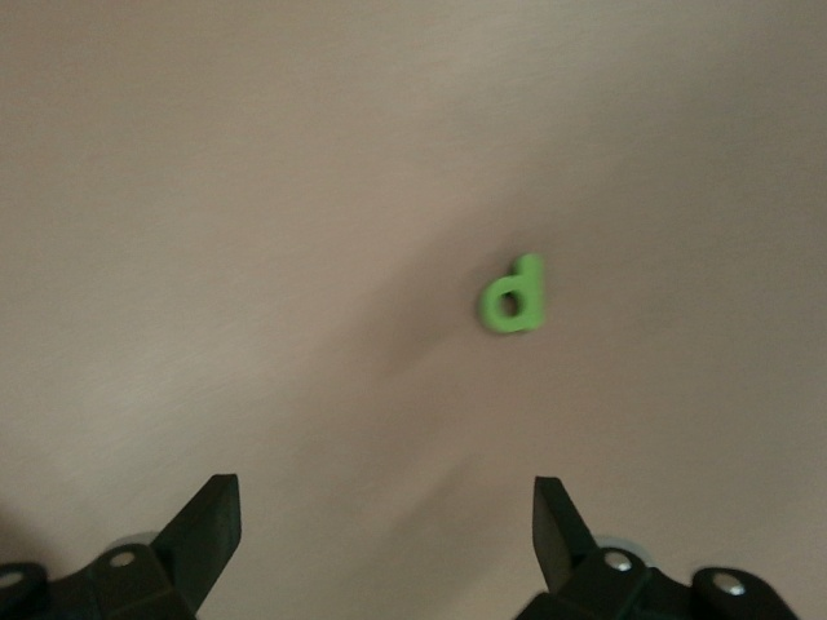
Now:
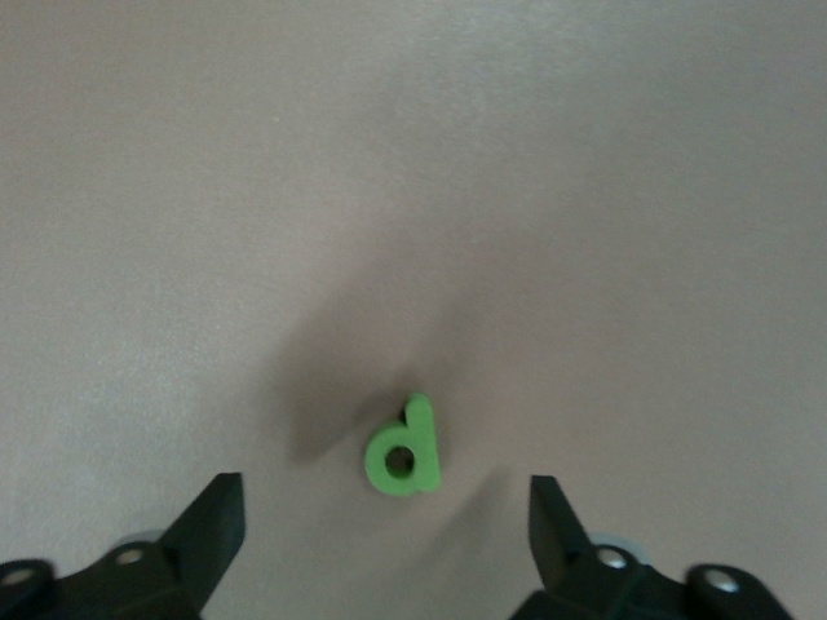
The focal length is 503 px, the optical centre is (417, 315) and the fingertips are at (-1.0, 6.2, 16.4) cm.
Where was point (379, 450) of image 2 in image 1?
[497, 293]
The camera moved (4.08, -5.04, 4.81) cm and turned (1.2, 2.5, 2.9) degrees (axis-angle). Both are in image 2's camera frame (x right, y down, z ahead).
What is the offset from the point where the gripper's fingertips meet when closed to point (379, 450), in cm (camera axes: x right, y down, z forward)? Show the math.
Same point in image 1: (497, 293)
Lens distortion: small
With the camera's turn undone = (497, 293) rotated by (-1.2, -2.5, -2.9) degrees = (474, 300)
Disparity in y = 300 - 450 = -150 px
Pixels from centre = 300 - 315 = -15 px
Depth = (focal length × move down - pixels from centre × move ahead) / disparity = (503 × (-5.04) - (-15) × 4.81) / (-150) = (-2535.12 - (-72.15)) / (-150) = -2462.97 / (-150) = 16.4 cm
Right of the camera = (x - centre x) × depth / focal length = (379 - 417) × 16.4 / 503 = -1.2 cm
Down from the camera = (y - centre y) × depth / focal length = (450 - 315) × 16.4 / 503 = 4.4 cm
Offset = (right, down, depth) - fingertips = (-1.2, 4.4, 16.4) - (-1.0, 6.2, 16.4) = (-0.2, -1.8, 0.0) cm
Between the fingers? maybe
